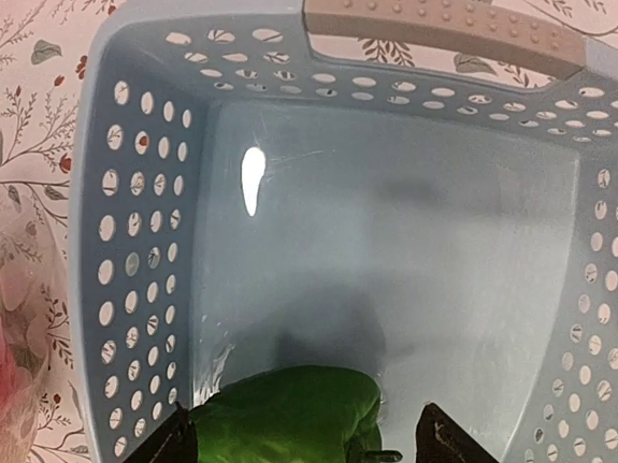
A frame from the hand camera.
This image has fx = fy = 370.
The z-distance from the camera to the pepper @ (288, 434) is 4.7 in.
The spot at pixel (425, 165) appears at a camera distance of 6.3 in.
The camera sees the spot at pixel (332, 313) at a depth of 6.8 in.
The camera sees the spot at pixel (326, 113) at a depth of 6.4 in.
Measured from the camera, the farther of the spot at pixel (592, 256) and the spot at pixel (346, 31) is the spot at pixel (592, 256).
